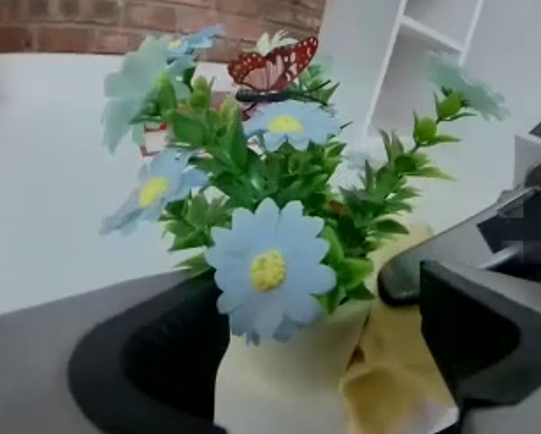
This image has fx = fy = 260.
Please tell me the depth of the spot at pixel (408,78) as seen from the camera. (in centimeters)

Roughly 59 cm.

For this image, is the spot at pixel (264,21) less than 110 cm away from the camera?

Yes.

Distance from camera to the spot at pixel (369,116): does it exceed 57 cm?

No.

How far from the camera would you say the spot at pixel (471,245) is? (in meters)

Roughly 0.11 m.

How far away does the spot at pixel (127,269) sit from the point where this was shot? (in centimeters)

Roughly 21 cm.

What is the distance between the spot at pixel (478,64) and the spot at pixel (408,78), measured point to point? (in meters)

Roughly 0.36 m.

